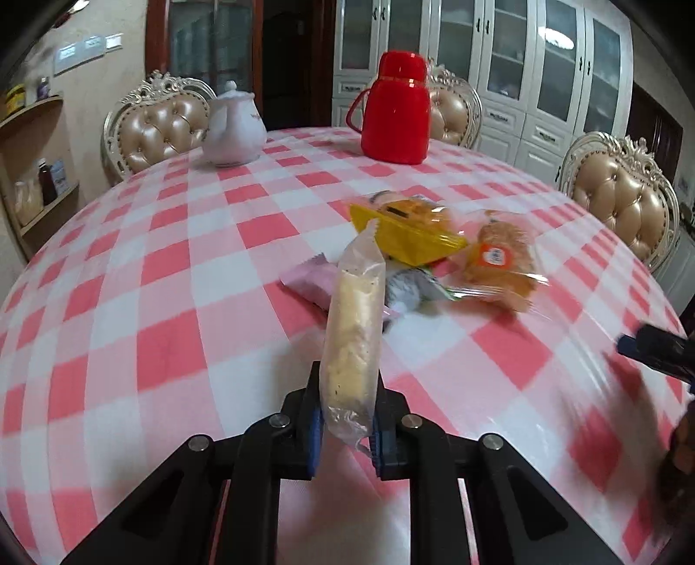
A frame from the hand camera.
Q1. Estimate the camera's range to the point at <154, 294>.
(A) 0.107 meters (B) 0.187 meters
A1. (B) 0.187 meters

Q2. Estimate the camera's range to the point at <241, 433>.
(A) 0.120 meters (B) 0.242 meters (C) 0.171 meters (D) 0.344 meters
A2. (A) 0.120 meters

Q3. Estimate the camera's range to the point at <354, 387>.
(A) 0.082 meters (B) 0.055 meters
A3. (A) 0.082 meters

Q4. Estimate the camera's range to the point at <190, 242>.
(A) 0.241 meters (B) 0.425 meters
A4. (A) 0.241 meters

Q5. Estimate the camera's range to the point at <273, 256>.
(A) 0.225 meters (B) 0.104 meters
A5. (A) 0.225 meters

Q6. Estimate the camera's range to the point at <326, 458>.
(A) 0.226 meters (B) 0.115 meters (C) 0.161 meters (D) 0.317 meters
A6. (B) 0.115 meters

